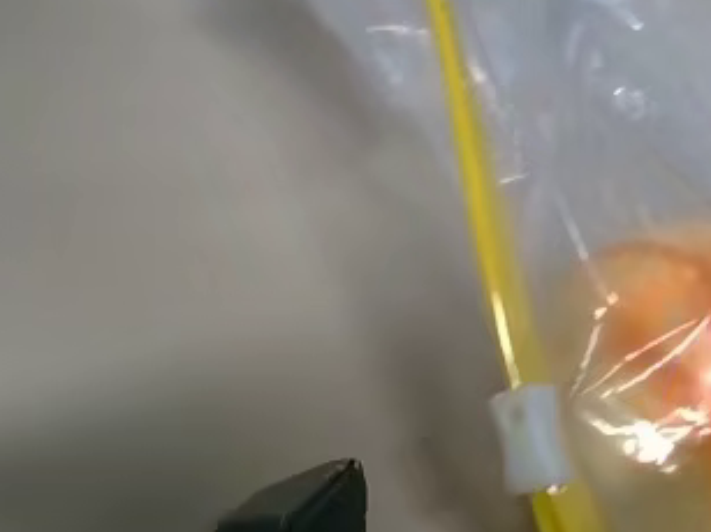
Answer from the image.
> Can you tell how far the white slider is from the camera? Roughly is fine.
It's 12 cm away.
